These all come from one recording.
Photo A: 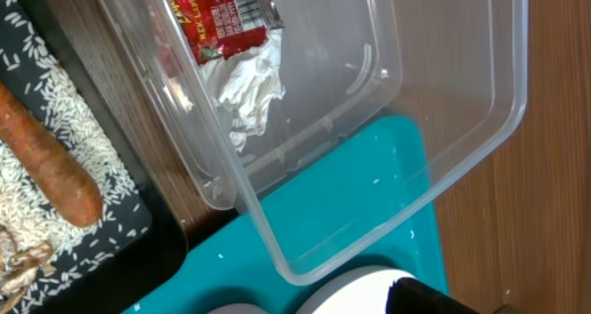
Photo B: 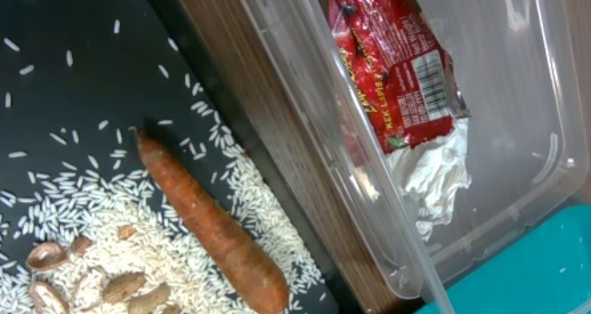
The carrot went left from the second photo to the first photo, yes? yes
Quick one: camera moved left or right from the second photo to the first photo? right
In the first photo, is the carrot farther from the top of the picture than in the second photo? no
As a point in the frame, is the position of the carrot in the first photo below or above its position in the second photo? above
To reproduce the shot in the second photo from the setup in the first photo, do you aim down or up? up
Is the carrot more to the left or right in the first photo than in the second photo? left
